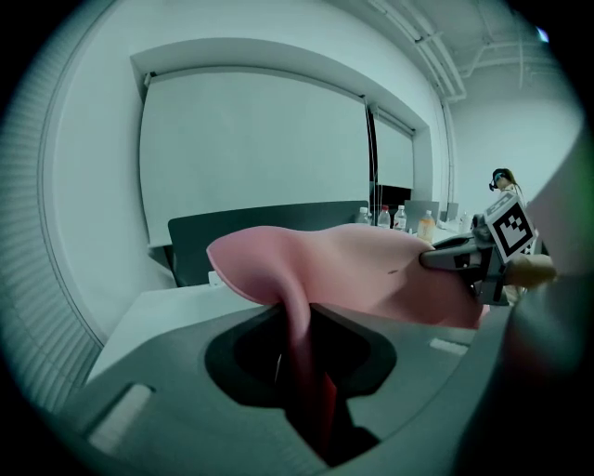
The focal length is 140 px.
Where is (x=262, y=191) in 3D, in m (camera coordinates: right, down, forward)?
(-0.152, -0.200, 0.615)

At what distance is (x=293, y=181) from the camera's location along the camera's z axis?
659 mm

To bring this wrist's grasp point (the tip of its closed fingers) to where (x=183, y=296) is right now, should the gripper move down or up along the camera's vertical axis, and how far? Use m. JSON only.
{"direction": "down", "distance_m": 0.155}

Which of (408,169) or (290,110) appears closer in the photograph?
(290,110)

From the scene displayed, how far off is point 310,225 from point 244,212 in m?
0.243

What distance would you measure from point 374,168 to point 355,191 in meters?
0.322

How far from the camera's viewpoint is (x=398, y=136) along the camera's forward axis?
0.962 m

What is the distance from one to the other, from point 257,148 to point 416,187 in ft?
5.275

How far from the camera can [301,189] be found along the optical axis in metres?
0.684

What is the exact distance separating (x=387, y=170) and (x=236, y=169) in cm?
113.2

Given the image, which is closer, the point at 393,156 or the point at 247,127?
the point at 247,127

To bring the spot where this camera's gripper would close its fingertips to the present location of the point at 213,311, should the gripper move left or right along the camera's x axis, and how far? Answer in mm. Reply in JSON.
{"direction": "left", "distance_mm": 241}

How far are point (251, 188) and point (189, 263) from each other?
1.297 feet

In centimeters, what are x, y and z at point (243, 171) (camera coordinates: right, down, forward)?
(-22.7, -28.0, 56.1)

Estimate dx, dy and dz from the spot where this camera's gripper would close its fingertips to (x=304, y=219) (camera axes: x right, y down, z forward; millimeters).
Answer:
(26, -112, 406)

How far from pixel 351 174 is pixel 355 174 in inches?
1.30

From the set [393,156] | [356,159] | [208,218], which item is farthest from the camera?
[393,156]

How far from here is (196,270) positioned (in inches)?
16.47

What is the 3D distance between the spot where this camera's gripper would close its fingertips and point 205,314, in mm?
375

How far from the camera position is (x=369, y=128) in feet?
2.604

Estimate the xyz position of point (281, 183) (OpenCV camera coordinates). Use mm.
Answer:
(-66, -247, 639)

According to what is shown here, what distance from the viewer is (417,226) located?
34.31 inches

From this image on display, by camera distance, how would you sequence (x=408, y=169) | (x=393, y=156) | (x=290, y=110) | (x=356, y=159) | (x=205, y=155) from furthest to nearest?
(x=408, y=169) → (x=393, y=156) → (x=356, y=159) → (x=290, y=110) → (x=205, y=155)

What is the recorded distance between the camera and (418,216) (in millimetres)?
841

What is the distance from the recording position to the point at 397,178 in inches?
41.81

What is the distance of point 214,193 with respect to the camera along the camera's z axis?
0.538 metres

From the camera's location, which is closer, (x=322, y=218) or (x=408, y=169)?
(x=322, y=218)
